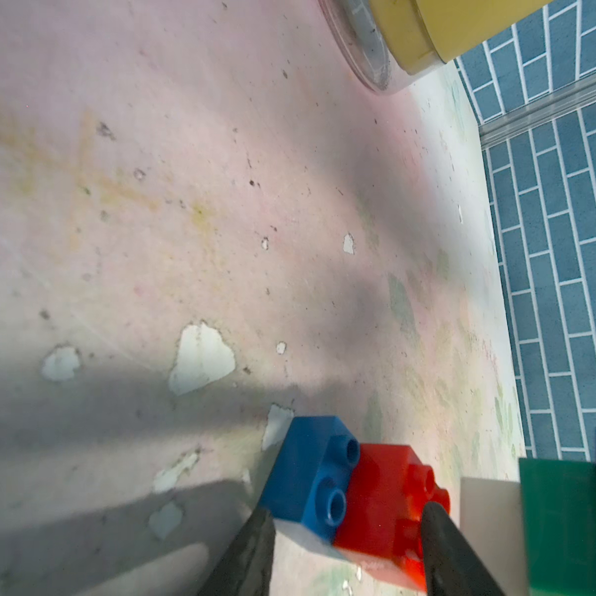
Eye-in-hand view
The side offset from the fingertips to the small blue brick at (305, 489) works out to 0.012 m to the left.
